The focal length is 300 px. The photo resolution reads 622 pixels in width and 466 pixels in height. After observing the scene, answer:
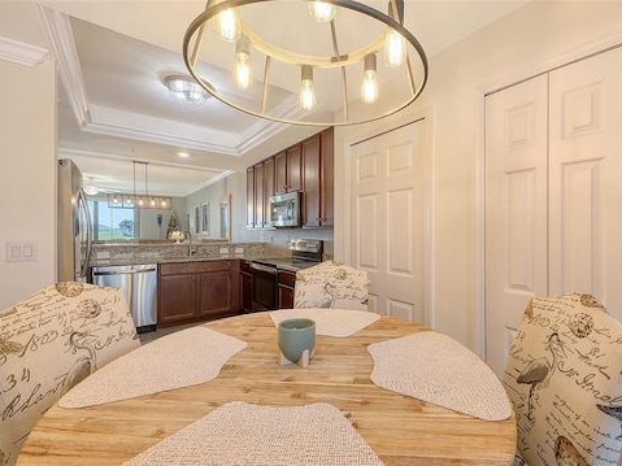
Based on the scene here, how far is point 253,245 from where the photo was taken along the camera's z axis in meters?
4.91

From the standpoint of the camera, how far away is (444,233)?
178cm

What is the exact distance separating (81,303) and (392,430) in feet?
3.80

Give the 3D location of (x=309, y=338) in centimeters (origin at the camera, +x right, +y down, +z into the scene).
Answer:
(1, 33, 95)

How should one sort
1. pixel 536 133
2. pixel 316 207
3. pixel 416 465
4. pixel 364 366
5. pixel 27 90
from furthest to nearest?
pixel 316 207, pixel 27 90, pixel 536 133, pixel 364 366, pixel 416 465

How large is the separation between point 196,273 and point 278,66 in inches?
116

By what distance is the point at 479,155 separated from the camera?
5.14 ft

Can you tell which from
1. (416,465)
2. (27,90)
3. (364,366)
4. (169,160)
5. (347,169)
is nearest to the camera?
(416,465)

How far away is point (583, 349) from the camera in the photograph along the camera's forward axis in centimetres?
69

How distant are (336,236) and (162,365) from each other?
1.99 metres

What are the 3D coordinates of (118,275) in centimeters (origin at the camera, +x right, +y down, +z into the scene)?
(-214, 49, 376)

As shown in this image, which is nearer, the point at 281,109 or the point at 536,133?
the point at 536,133

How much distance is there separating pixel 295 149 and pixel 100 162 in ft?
12.7

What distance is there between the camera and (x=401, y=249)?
214 cm

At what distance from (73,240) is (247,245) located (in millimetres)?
2668

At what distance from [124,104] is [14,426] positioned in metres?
3.23

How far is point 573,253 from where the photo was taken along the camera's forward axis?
1.22 m

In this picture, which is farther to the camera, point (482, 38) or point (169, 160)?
point (169, 160)

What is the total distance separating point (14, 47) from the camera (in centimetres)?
190

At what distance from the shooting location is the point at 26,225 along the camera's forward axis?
6.43 ft

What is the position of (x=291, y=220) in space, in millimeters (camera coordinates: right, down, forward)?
(-184, -153, 3559)

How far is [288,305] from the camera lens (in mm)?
3064
